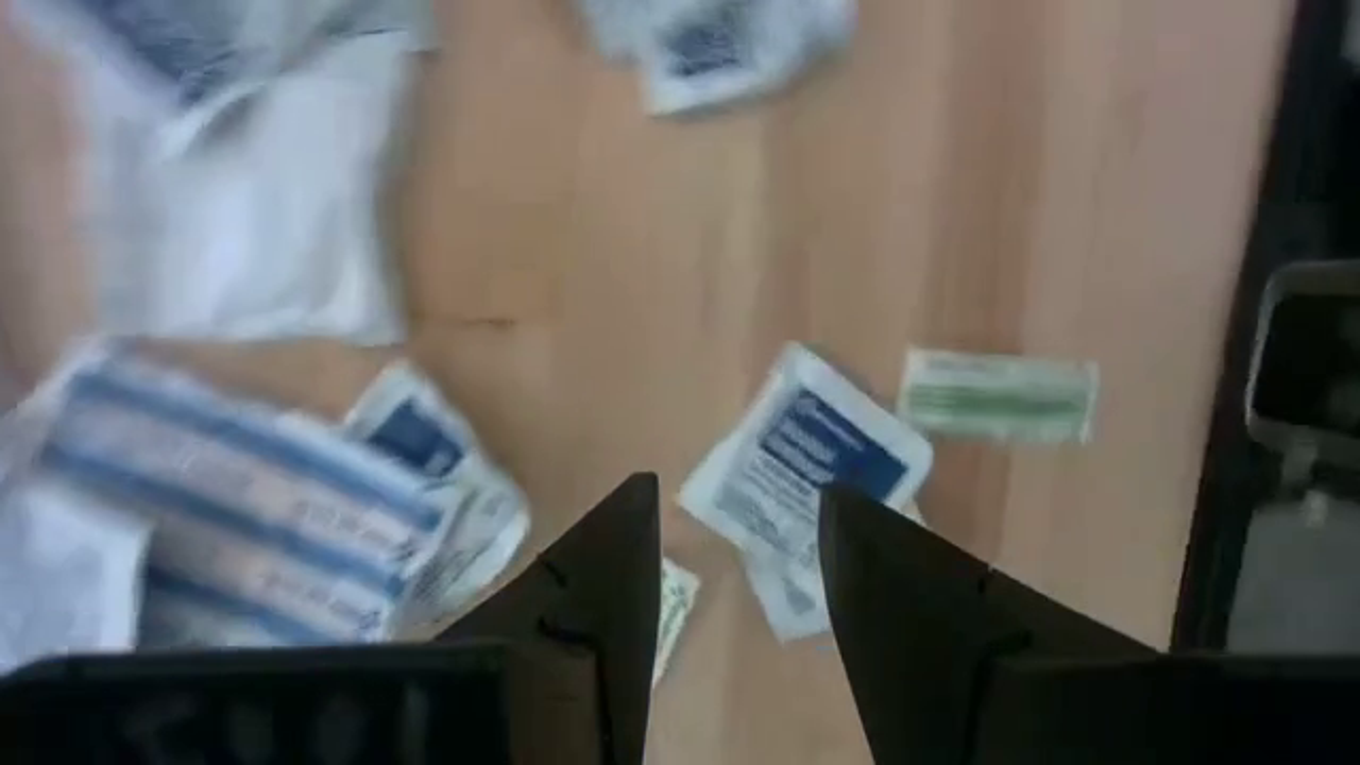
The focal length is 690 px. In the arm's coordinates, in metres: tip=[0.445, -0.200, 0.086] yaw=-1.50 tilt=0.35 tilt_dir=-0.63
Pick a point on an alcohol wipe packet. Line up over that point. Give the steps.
Alcohol wipe packet: pixel (819, 436)
Where the gripper would land: (665, 444)
Offset right in the image ≈ 0.042 m
Offset up in the image ≈ 0.000 m
Image right, in the arm's axes = (cos(yaw), sin(yaw)) = (cos(-1.50), sin(-1.50)) = (0.071, -0.997)
Image up, in the arm's axes = (-sin(yaw), cos(yaw)) = (0.997, 0.071)
Move = offset right × image right + offset up × image up = 0.042 × (0.071, -0.997) + 0.000 × (0.997, 0.071) = (0.003, -0.042) m
New position = tip + move = (0.445, -0.200) + (0.003, -0.042) = (0.448, -0.242) m
Length of the move = √(0.003² + (-0.042)²) = 0.042 m
Lined up before the move (within 0.02 m)? 0.042 ≥ 0.02, so no
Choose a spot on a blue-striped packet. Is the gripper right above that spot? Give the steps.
Blue-striped packet: pixel (304, 528)
Where the gripper would land: (665, 444)
Offset right in the image ≈ -0.084 m
Offset up in the image ≈ -0.016 m
Image right, in the arm's axes = (cos(yaw), sin(yaw)) = (cos(-1.50), sin(-1.50)) = (0.071, -0.997)
Image up, in the arm's axes = (-sin(yaw), cos(yaw)) = (0.997, 0.071)
Move = offset right × image right + offset up × image up = -0.084 × (0.071, -0.997) + (-0.016) × (0.997, 0.071) = (-0.022, 0.083) m
New position = tip + move = (0.445, -0.200) + (-0.022, 0.083) = (0.423, -0.117) m
Length of the move = √((-0.022)² + 0.083²) = 0.086 m
Lined up (within 0.02 m)? 0.086 ≥ 0.02, so no
